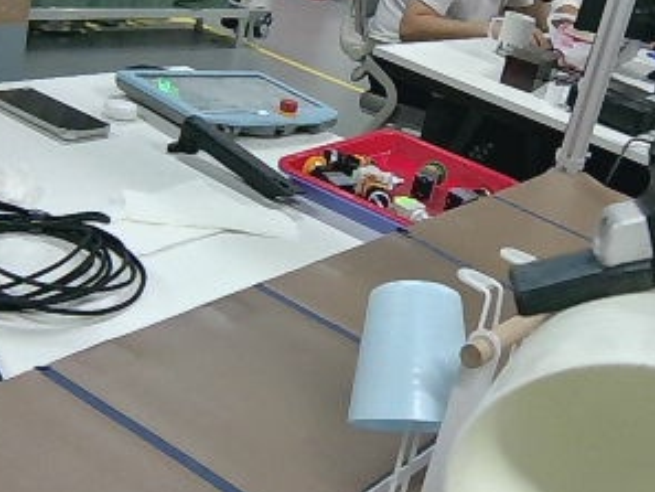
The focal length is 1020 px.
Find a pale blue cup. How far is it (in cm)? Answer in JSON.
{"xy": [413, 332], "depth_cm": 60.5}
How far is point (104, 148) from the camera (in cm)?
132.4
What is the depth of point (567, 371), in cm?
25.3
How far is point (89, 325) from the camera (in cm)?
92.9
